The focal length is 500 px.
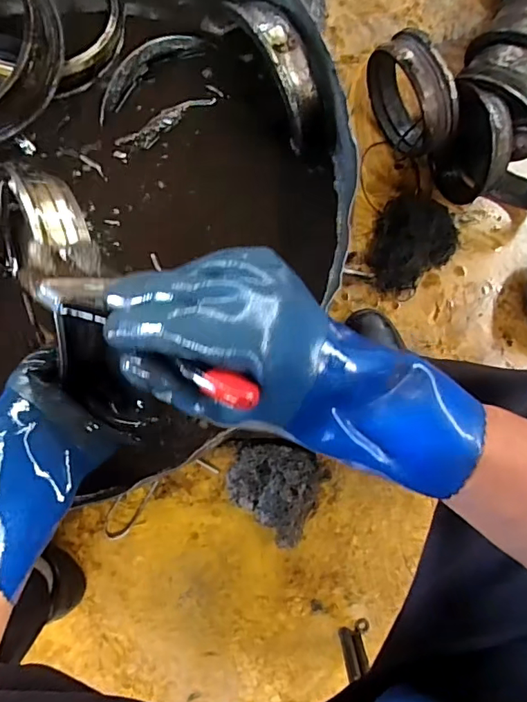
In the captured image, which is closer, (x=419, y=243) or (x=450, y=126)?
(x=450, y=126)

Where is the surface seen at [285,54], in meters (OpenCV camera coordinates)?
(0.020, -0.274, 0.465)

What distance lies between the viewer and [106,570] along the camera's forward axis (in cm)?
79.9

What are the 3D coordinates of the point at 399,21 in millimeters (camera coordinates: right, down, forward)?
(248, -603, 918)

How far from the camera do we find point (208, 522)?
822 millimetres

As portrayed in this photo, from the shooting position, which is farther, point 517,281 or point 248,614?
point 517,281

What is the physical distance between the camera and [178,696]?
0.78 m

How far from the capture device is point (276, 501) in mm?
755

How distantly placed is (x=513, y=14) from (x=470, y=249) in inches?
14.09

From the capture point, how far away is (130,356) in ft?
0.92

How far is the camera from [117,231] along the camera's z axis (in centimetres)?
49.7

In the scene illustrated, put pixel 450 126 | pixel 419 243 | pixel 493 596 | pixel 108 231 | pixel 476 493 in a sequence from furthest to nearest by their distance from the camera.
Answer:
pixel 419 243
pixel 450 126
pixel 108 231
pixel 493 596
pixel 476 493

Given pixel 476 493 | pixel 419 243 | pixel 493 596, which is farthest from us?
pixel 419 243

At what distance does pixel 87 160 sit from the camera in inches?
19.74

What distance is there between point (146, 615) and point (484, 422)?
2.323 ft

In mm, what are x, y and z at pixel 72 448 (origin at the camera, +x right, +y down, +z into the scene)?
(-144, 74, 380)

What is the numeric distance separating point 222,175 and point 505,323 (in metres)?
0.63

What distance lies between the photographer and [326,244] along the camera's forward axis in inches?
19.89

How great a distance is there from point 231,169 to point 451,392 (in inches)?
12.98

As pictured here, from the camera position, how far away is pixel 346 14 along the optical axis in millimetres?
913

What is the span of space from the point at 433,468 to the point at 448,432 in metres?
0.02

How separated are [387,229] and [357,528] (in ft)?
1.69

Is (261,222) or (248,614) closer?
(261,222)
